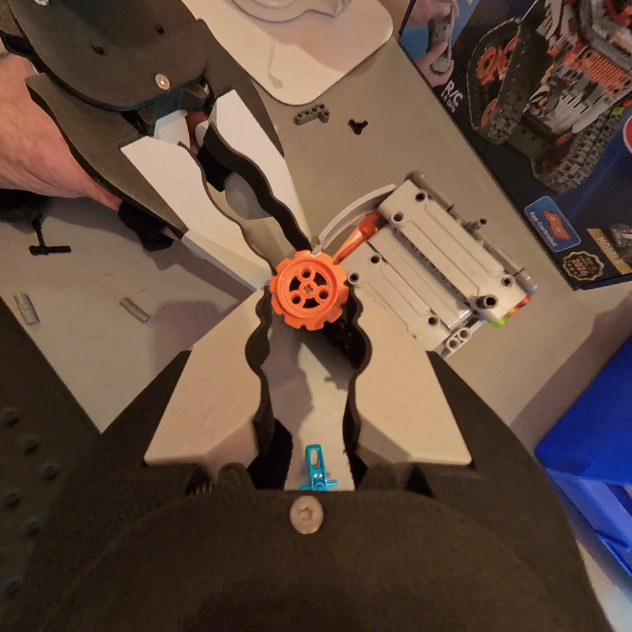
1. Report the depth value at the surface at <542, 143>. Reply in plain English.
The surface at <542, 143> appears at a camera distance of 245mm.
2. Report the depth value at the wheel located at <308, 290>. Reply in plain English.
The wheel located at <308, 290> appears at a camera distance of 142mm.
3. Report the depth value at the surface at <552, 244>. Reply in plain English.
The surface at <552, 244> appears at a camera distance of 281mm.
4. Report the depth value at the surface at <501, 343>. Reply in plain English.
The surface at <501, 343> appears at a camera distance of 265mm.
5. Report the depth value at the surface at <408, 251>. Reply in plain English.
The surface at <408, 251> appears at a camera distance of 164mm.
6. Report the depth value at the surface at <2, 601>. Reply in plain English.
The surface at <2, 601> appears at a camera distance of 159mm.
